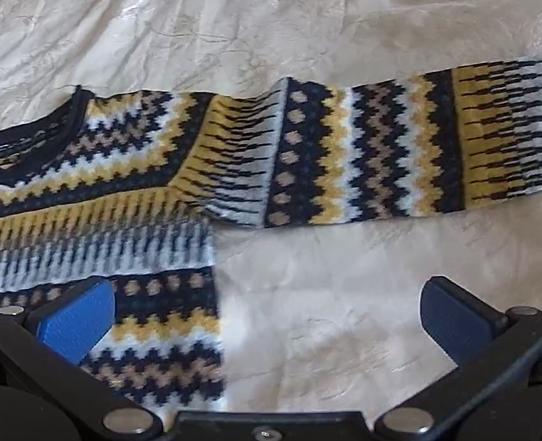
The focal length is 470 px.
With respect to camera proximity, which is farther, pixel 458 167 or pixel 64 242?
pixel 64 242

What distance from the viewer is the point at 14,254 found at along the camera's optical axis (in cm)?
37.0

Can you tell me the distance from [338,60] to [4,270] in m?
0.361

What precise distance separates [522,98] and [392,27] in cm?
17.4

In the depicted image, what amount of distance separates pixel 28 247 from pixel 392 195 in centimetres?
30.3

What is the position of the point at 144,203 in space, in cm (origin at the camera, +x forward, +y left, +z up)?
(38.2, 10.4, 1.3)

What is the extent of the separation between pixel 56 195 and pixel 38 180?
3.4 cm

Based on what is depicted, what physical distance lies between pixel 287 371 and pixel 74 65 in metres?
0.431

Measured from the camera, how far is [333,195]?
0.346m

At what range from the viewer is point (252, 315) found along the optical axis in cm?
31.6

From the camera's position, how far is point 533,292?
26.0cm

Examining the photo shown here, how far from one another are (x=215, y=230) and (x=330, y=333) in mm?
121

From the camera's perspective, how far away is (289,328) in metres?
0.306

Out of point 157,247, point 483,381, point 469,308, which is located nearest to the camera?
point 483,381

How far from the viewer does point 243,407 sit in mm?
277

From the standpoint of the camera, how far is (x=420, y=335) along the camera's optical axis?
0.284 meters

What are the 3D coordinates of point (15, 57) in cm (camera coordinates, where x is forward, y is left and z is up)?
(55.8, 35.6, 21.7)

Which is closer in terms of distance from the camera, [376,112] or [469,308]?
[469,308]

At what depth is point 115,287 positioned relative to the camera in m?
0.337

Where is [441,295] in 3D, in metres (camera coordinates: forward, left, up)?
(0.119, -0.045, -0.021)

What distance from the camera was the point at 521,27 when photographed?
12.78 inches

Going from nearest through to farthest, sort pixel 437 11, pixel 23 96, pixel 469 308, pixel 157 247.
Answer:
pixel 469 308
pixel 157 247
pixel 437 11
pixel 23 96

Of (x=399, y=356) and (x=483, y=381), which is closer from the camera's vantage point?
(x=483, y=381)
